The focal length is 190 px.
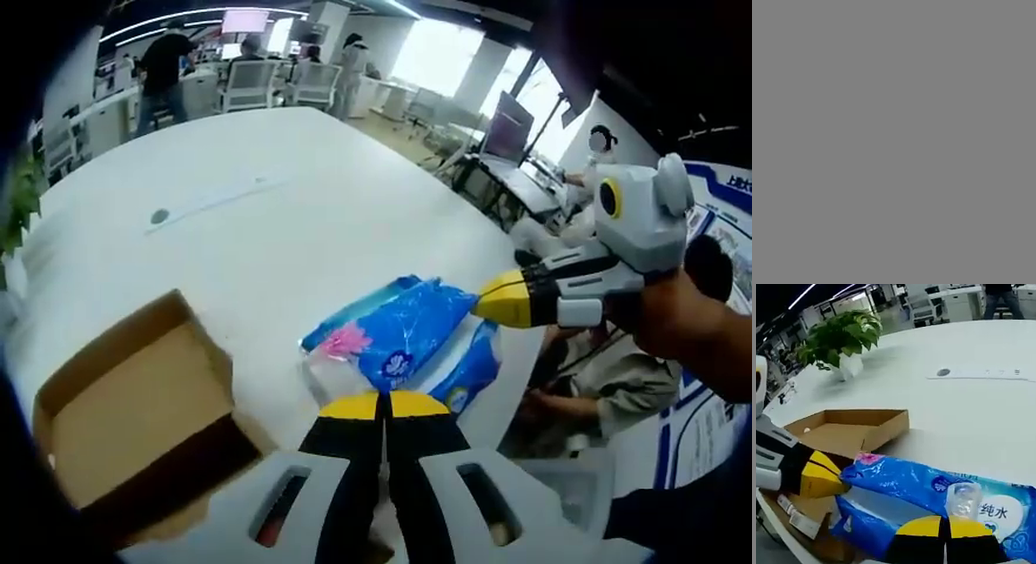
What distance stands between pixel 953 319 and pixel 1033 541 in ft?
10.90

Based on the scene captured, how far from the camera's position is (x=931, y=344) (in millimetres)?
754

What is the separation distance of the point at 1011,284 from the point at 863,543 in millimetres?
2964

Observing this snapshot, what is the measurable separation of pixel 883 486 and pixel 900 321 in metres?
4.98

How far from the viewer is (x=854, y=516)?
0.459 feet

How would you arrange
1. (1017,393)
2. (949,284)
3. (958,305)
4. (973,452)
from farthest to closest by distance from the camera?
(949,284) → (958,305) → (1017,393) → (973,452)

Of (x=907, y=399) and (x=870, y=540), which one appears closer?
(x=870, y=540)

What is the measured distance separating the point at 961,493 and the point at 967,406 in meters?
0.30

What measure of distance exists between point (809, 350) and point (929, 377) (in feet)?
1.73

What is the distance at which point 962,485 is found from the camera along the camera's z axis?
4.75 inches

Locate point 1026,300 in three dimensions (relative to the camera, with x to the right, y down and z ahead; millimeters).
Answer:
(1720, -1871, 1788)

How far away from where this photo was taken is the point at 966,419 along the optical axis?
35.9cm

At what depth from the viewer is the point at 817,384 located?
1.01m

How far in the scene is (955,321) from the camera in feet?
8.99

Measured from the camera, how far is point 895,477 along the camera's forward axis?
140 mm

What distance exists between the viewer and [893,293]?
4.68m

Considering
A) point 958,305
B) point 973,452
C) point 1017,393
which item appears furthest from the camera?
point 958,305

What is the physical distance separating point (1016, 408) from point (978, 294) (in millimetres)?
3176

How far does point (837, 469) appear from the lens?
0.17m

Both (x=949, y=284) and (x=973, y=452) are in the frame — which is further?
(x=949, y=284)

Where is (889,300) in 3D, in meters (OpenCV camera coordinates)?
(-0.433, -3.700, 4.821)

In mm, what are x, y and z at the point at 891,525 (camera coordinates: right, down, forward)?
(-6, 72, 121)

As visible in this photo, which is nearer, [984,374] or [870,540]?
[870,540]
